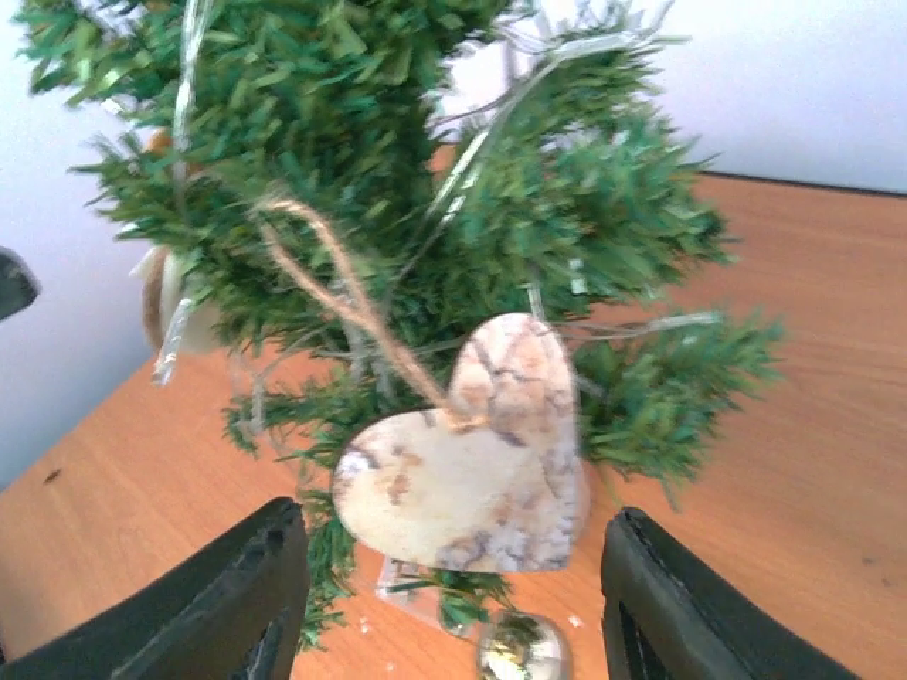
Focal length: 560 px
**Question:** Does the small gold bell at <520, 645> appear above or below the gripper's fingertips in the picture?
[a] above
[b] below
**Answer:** [b]

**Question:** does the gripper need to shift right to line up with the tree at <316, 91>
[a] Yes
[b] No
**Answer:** [b]

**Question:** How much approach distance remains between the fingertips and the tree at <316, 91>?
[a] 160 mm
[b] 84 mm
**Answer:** [b]

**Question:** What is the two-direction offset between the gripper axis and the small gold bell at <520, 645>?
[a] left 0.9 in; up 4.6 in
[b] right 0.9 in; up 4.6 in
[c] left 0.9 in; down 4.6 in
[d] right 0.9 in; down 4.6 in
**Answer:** [d]

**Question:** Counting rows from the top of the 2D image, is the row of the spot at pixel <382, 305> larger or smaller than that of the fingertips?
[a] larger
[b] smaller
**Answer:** [b]

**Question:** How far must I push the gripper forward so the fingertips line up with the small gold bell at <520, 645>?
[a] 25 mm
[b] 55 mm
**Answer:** [b]

